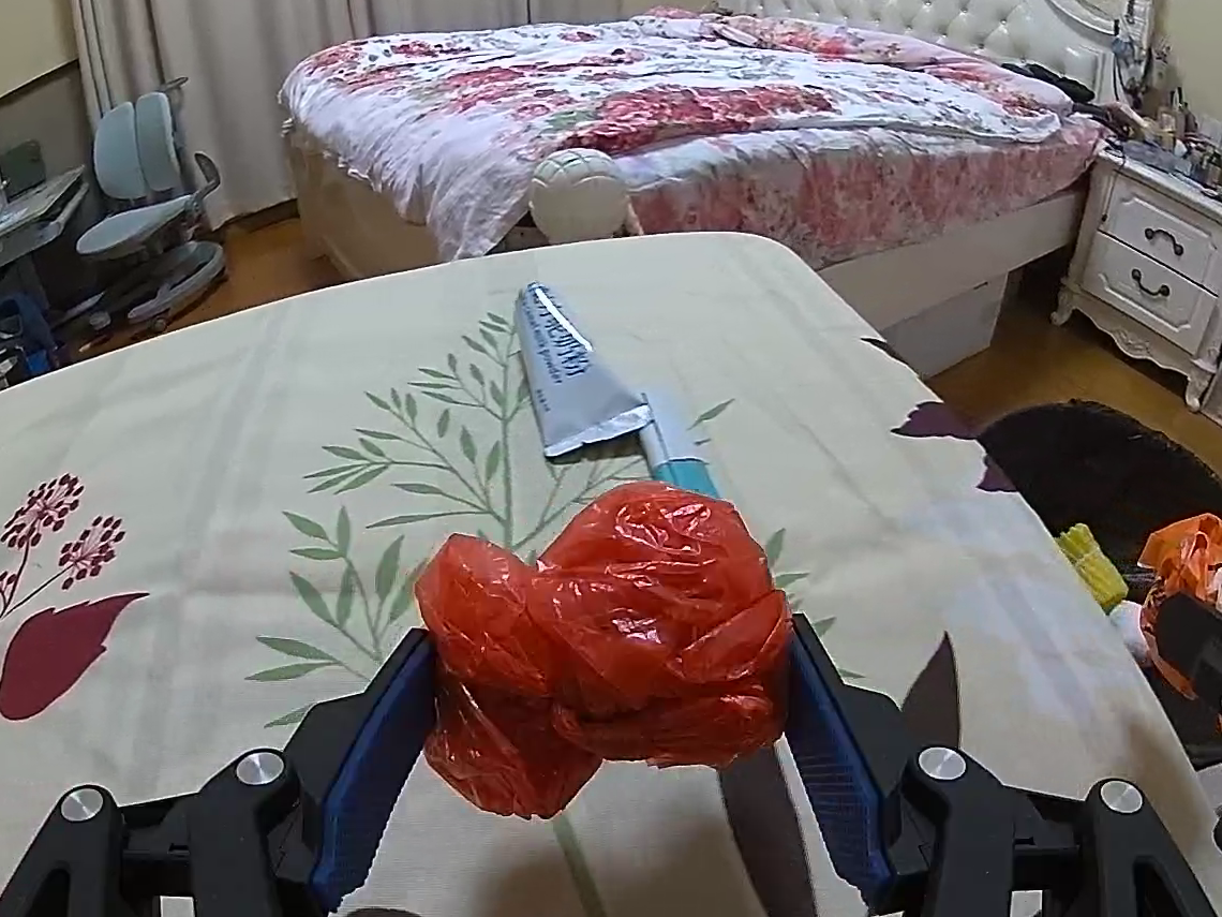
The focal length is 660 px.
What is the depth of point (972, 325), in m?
1.35
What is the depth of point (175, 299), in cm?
186.5
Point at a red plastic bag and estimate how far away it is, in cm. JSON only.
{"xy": [646, 634], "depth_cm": 9.6}
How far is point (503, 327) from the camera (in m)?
0.33
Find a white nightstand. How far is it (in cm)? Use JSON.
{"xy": [1134, 233], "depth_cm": 123.4}
